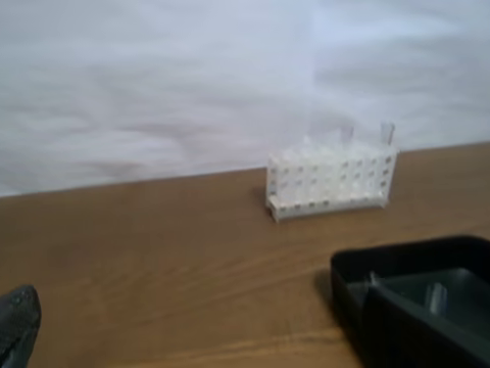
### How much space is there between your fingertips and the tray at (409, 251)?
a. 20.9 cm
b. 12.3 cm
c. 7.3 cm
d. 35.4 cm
d

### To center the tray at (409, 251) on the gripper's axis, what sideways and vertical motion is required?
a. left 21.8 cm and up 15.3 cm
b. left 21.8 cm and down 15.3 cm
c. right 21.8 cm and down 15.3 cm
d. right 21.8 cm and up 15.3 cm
c

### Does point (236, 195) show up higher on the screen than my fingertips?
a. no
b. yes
b

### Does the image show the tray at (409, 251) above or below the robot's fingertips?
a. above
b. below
a

